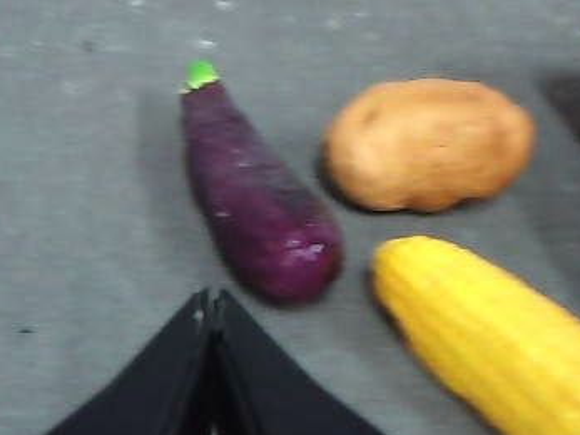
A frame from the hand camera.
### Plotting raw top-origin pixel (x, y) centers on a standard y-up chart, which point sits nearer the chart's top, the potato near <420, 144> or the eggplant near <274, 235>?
The eggplant.

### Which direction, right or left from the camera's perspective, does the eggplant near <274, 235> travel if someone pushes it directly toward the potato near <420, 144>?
Right.

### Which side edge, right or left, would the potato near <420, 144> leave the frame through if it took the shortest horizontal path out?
Right.

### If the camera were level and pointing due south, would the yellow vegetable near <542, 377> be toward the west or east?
West.

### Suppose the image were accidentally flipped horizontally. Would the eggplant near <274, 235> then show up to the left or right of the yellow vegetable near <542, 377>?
Right.

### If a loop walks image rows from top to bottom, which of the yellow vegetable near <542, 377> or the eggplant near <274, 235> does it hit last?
The yellow vegetable.

